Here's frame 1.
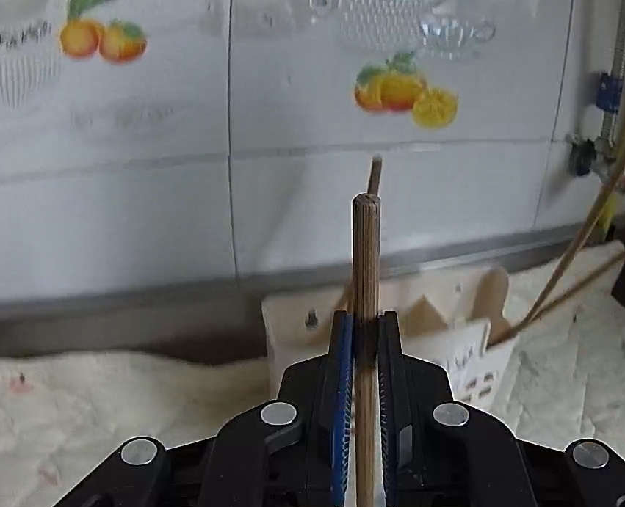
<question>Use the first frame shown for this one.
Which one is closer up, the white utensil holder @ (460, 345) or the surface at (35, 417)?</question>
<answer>The white utensil holder @ (460, 345).</answer>
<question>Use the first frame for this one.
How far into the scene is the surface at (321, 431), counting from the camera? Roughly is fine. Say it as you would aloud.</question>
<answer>Eighty-one millimetres.</answer>
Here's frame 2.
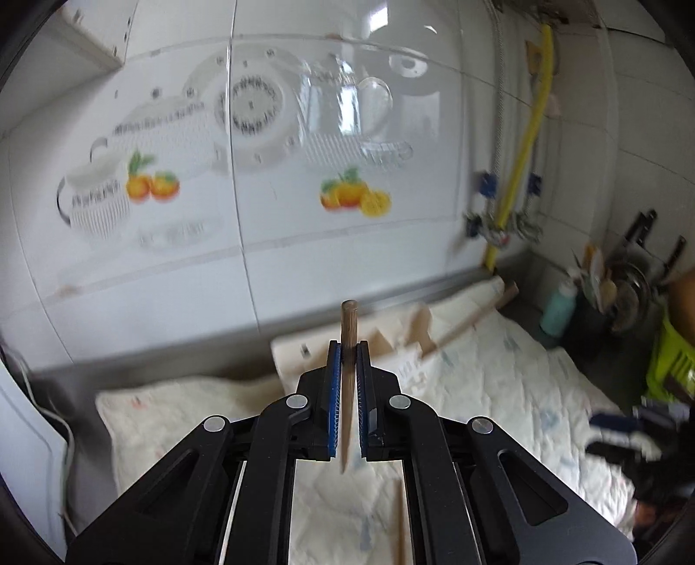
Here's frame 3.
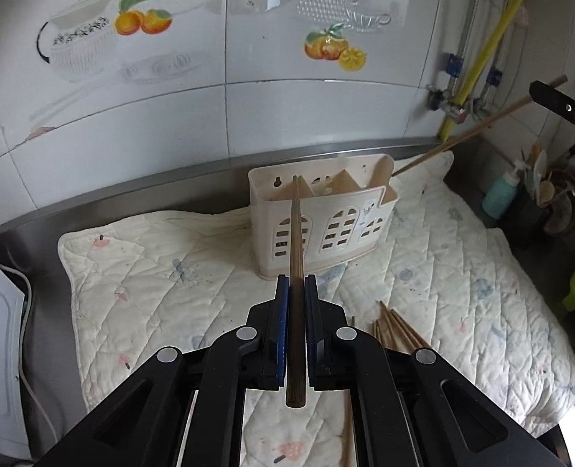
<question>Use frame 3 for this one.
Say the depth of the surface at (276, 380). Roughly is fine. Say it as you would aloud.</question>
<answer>Sixty-nine millimetres.</answer>
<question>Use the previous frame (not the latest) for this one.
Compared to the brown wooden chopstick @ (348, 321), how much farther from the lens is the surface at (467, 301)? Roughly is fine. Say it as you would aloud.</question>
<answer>Three hundred forty-six millimetres.</answer>
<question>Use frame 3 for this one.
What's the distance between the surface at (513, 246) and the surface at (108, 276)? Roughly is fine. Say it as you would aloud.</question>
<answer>Seven hundred eighty-nine millimetres.</answer>
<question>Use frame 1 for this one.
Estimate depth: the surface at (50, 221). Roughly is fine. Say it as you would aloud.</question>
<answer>Three hundred nineteen millimetres.</answer>
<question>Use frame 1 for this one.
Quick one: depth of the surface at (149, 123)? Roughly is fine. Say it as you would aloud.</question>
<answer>Three hundred seven millimetres.</answer>
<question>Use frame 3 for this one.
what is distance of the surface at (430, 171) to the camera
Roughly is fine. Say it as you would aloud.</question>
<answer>Four hundred ninety millimetres.</answer>
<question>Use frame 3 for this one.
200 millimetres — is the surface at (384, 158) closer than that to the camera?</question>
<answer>No.</answer>
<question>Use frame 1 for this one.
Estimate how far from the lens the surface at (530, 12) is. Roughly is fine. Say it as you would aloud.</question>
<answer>Three hundred forty-one millimetres.</answer>
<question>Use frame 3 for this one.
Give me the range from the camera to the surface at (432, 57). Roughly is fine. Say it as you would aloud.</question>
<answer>Three hundred fourteen millimetres.</answer>
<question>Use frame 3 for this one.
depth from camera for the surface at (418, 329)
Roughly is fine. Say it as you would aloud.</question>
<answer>Three hundred four millimetres.</answer>
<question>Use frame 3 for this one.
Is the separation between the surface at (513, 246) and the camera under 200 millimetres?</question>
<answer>No.</answer>
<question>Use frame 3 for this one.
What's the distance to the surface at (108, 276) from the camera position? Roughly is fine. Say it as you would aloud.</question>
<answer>Three hundred eighteen millimetres.</answer>
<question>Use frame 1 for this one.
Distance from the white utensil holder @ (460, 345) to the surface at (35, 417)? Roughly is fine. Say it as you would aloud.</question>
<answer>Three hundred seventy-one millimetres.</answer>
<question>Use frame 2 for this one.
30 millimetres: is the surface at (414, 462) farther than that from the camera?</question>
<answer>Yes.</answer>
